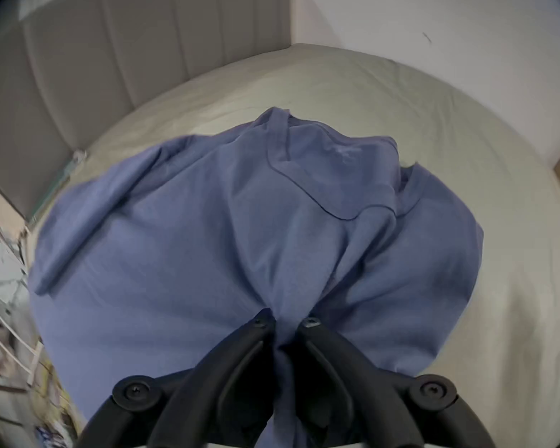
> At what distance from the camera does the point at (x=271, y=273) appear? Tell me briefly.
It's 11.6 centimetres away.
> Find the depth of the point at (x=262, y=230). Tell me briefly.
About 13.1 centimetres.
> Could you figure out which of the point at (x=292, y=334) and the point at (x=110, y=239) is farther away? Tell me briefly.
The point at (x=110, y=239) sits farther back.
> Between the point at (x=110, y=239) and the point at (x=292, y=334), how far is it? Tell me briefly.
That's roughly 16.9 centimetres.
